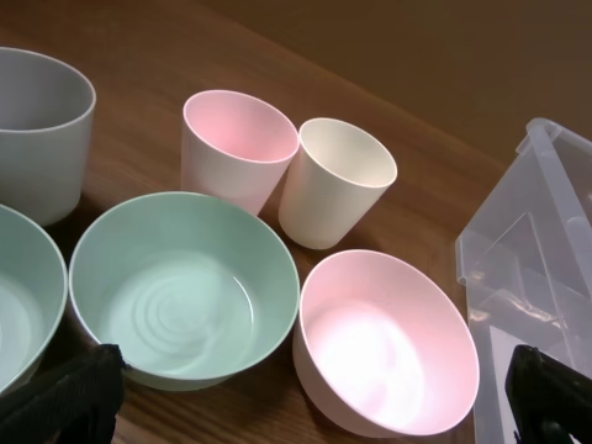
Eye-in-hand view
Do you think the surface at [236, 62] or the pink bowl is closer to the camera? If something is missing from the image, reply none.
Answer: pink bowl
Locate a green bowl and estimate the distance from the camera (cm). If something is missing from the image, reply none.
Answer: [180, 290], 25.6 cm
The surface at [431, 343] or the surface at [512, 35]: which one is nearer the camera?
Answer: surface at [431, 343]
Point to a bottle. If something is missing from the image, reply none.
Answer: none
